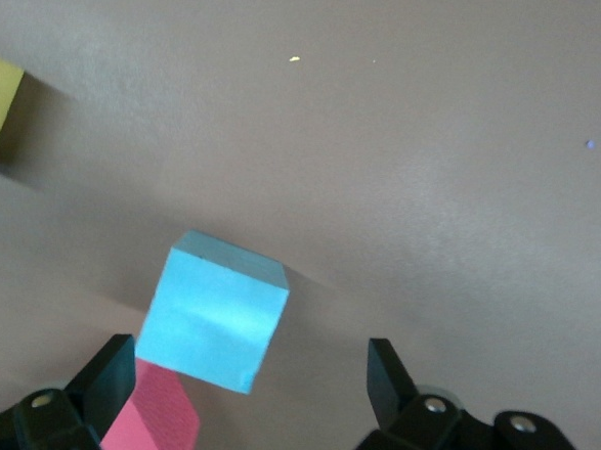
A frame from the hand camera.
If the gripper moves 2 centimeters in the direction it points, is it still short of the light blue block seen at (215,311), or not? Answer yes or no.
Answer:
yes
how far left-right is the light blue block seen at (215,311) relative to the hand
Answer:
left: 2.0 centimeters
